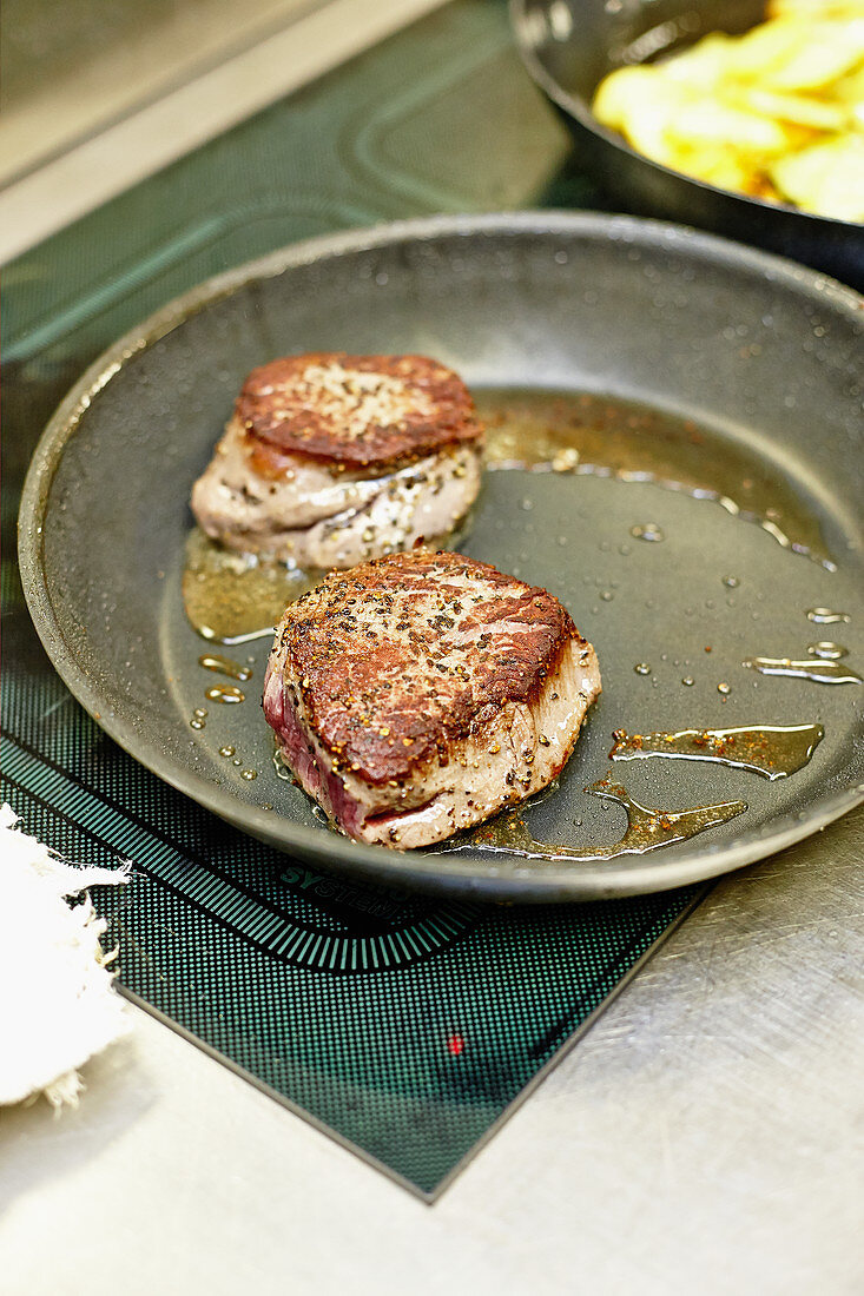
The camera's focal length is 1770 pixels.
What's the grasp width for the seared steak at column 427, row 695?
9.0 cm

